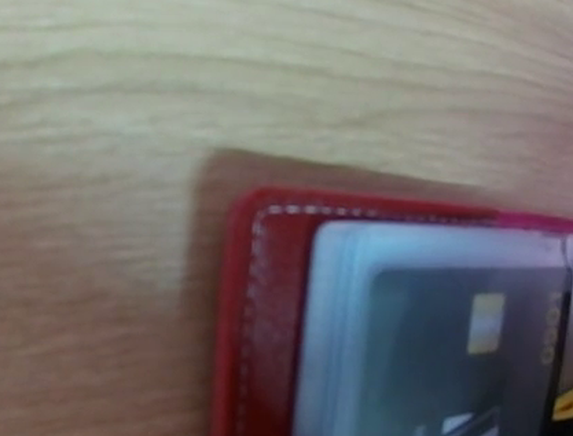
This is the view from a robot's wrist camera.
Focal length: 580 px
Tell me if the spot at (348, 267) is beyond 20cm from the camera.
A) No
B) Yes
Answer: A
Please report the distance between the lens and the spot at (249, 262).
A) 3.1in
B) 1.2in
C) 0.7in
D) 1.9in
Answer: A
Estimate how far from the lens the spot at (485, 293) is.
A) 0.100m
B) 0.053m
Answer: A
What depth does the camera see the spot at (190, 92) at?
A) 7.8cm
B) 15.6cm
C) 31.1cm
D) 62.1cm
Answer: A
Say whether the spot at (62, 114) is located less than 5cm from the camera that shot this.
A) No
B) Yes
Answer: A
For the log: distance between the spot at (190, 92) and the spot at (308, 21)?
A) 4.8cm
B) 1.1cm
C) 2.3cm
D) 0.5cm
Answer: C
